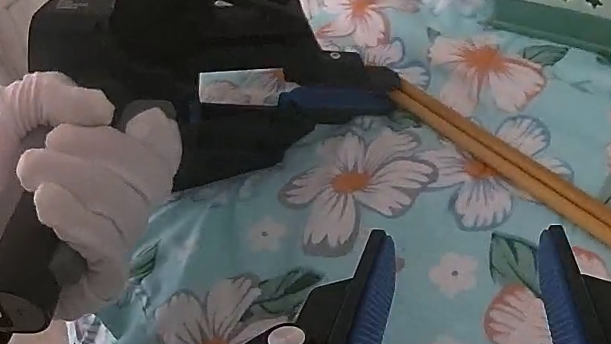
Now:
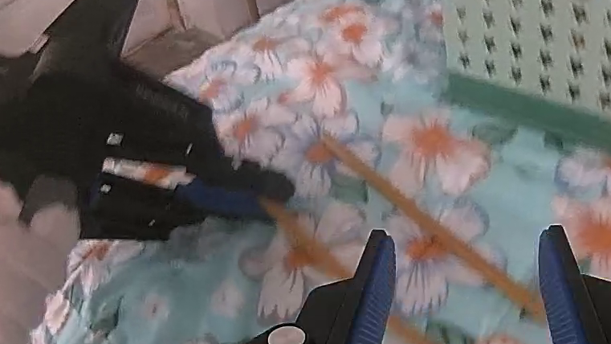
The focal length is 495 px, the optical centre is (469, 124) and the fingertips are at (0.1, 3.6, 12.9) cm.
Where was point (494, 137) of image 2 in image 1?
[545, 56]
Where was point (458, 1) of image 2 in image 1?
out of view
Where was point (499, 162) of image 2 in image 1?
[555, 78]
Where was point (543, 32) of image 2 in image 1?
out of view
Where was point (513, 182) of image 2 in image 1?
[570, 97]
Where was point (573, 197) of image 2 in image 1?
out of view
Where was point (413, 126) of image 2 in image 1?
[463, 47]
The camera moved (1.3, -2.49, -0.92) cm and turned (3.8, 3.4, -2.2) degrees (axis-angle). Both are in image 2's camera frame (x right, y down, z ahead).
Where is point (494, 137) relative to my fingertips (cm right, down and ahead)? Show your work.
Same point in image 1: (545, 56)
Lens distortion: small
Without the rotation = (545, 56) rotated by (-3.8, -3.4, 2.2) degrees = (517, 92)
Disparity in y = 92 - 137 = -45 px
Pixels from centre = 92 - 124 = -32 px
Depth = (focal length * move down - pixels from centre * move ahead) / disparity = (495 * (-2.49) - (-32) * (-0.92)) / (-45) = (-1232.55 - 29.44) / (-45) = -1261.99 / (-45) = 28.0 cm
Right of the camera = (x - centre x) * depth / focal length = (494 - 469) * 28.0 / 495 = 1.4 cm
Down from the camera = (y - centre y) * depth / focal length = (137 - 124) * 28.0 / 495 = 0.7 cm
From the fingertips = (right, down, depth) - fingertips = (1.4, 0.7, 28.0) - (0.1, 3.6, 12.9) = (1.3, -2.9, 15.1) cm
Between the fingers? no
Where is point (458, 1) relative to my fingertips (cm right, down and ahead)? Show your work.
Same point in image 1: out of view, so can't triangulate
Depth: about 27.6 cm
Right of the camera: about -0.6 cm
Down from the camera: about -7.1 cm
From the fingertips = (right, down, depth) - fingertips = (-0.6, -7.1, 27.6) - (0.1, 3.6, 12.9) = (-0.7, -10.7, 14.7) cm
Between the fingers? no
